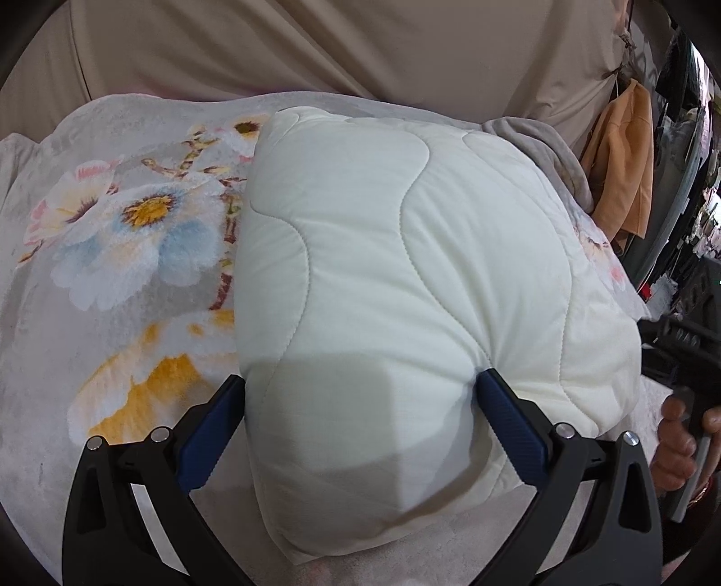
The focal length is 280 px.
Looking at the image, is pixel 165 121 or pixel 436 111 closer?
pixel 165 121

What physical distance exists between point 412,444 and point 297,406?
0.143 feet

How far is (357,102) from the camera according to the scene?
0.444 meters

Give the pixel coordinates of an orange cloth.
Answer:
[627, 153]

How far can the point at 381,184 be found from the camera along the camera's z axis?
11.9 centimetres

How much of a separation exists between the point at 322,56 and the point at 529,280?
52.8cm

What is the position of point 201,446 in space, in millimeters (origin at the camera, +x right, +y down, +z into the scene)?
(-47, 46, 65)

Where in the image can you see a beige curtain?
[316, 45]

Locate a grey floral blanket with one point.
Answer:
[113,271]

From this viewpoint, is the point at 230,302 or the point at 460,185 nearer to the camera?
the point at 460,185

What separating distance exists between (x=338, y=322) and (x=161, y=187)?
315 mm

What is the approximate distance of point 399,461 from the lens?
0.085 meters

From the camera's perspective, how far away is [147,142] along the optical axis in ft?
0.977

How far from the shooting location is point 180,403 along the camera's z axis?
0.135 meters

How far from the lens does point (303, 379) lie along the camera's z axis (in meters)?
0.095

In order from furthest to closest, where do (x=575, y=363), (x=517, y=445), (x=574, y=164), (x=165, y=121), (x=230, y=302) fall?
(x=574, y=164)
(x=165, y=121)
(x=230, y=302)
(x=575, y=363)
(x=517, y=445)

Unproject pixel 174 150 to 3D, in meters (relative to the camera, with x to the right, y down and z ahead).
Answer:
(-0.260, -0.203, 0.290)

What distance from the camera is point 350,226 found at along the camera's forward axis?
0.376 ft

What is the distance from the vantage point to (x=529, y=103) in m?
0.467

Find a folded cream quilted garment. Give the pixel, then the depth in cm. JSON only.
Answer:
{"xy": [406, 271], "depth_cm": 11.1}
